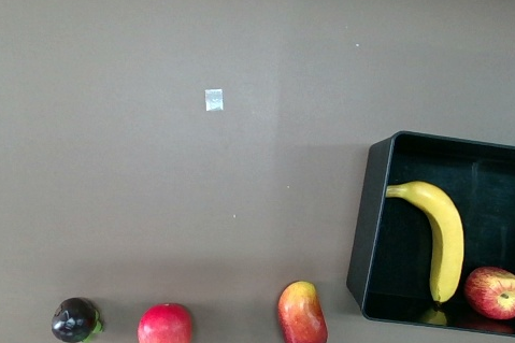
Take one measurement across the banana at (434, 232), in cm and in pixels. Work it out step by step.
Actual span ≈ 16.0 cm
Edge pixels: (412, 182), (458, 283)
Span in the image = √((458 − 412)² + (283 − 182)²) = 111 px
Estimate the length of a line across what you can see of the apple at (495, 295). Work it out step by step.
Actual span ≈ 7.2 cm
Edge pixels: (495, 267), (495, 318)
Span in the image = 318 − 267 = 51 px
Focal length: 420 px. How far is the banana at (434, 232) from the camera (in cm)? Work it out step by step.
Distance from the camera = focal length × actual span / span in the image = 420 × 16.0 / 111 = 60.5 cm
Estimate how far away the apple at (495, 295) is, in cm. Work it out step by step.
Distance from the camera = focal length × actual span / span in the image = 420 × 7.2 / 51 = 59.3 cm
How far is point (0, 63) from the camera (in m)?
0.58
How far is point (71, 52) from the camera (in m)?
0.57
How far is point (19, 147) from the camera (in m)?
0.59
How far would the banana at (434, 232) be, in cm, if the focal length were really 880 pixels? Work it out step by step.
Distance from the camera = focal length × actual span / span in the image = 880 × 16.0 / 111 = 126.8 cm
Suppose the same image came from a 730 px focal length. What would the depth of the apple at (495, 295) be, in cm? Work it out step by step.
Distance from the camera = focal length × actual span / span in the image = 730 × 7.2 / 51 = 103.1 cm
